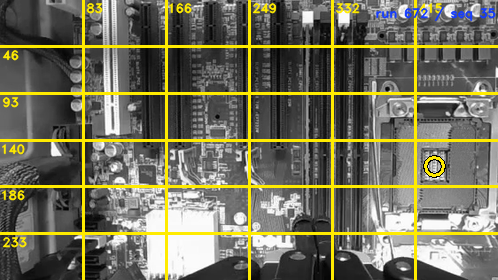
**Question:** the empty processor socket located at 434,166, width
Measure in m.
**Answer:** 0.048 m

